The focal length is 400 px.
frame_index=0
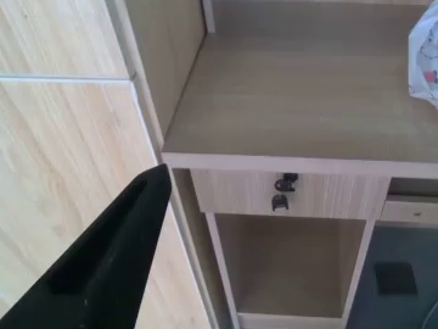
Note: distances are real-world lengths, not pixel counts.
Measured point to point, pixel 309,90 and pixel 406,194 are 20.5 cm apart.
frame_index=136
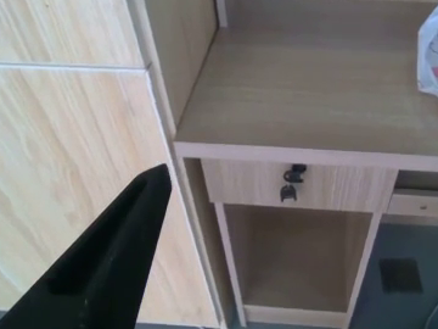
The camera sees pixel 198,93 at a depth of 59.2 cm.
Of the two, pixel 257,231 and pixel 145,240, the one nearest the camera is pixel 145,240.
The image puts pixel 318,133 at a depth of 51.1 cm.
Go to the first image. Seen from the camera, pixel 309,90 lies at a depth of 57.6 cm.
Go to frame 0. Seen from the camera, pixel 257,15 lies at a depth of 73.5 cm.
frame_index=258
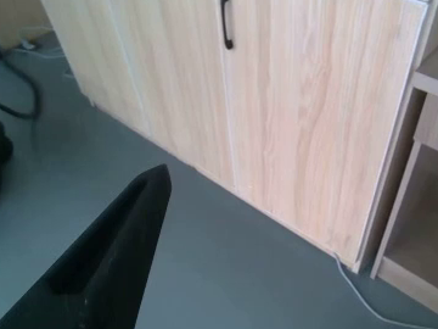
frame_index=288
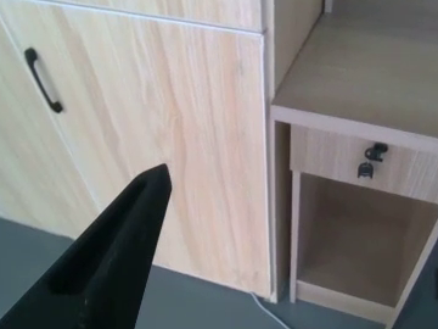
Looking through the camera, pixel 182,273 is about 110.4 cm away.
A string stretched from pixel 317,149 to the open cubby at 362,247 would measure 47.3 cm.
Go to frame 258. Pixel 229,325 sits 98.6 cm from the camera.
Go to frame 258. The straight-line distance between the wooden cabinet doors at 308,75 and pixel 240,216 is 57.0 cm.
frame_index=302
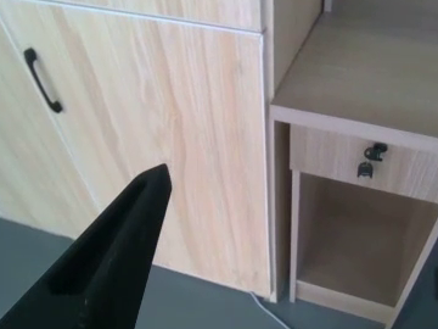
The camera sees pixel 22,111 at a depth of 79.8 cm.
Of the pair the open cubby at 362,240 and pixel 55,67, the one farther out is the open cubby at 362,240.
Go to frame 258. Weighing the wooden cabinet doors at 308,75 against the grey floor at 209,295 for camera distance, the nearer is the wooden cabinet doors.
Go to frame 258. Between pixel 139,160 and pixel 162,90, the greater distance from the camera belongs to pixel 139,160.
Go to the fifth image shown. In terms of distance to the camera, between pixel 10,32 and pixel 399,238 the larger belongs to pixel 399,238.
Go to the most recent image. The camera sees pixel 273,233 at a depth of 76.9 cm.
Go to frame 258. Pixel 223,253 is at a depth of 112.5 cm.
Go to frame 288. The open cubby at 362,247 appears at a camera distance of 94.7 cm.
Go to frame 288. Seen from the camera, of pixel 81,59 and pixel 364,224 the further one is pixel 364,224.
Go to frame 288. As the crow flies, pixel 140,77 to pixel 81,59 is 9.6 cm.
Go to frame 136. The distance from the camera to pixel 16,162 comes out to 59.9 cm.
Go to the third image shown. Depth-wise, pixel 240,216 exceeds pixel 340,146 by 42.1 cm.
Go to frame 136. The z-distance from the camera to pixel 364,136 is 50.0 cm.
